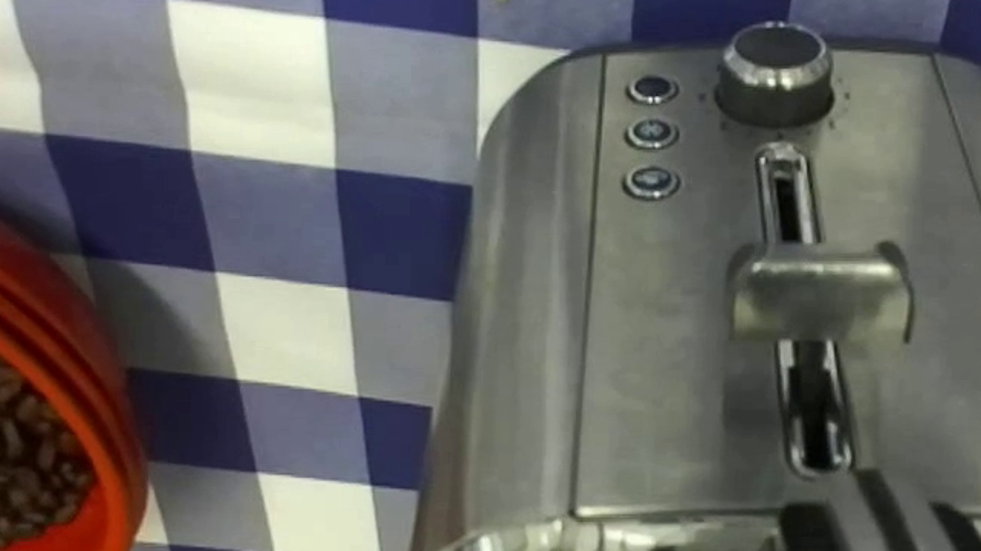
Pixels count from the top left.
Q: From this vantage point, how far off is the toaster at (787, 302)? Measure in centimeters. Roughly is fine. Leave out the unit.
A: 18
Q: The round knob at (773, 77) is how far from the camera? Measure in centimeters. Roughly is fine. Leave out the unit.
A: 24
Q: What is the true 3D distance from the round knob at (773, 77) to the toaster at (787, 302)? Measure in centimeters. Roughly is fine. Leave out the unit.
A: 9
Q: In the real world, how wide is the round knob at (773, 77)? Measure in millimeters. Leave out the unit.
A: 24
